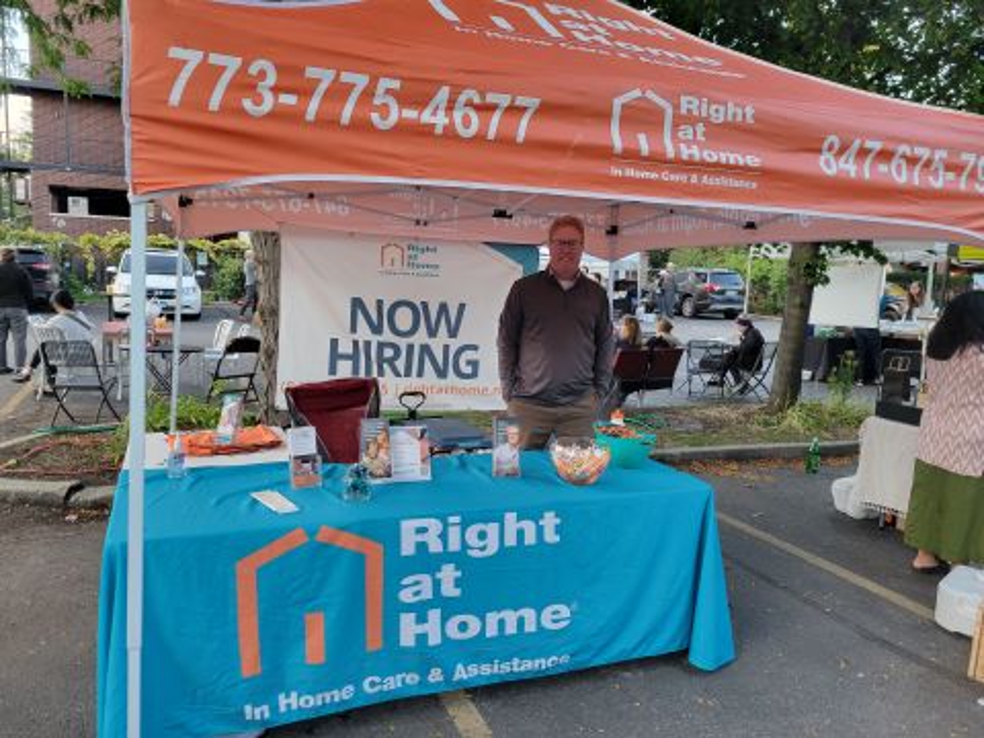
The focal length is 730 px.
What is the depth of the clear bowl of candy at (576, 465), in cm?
304.7
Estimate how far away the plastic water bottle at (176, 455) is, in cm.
294.5
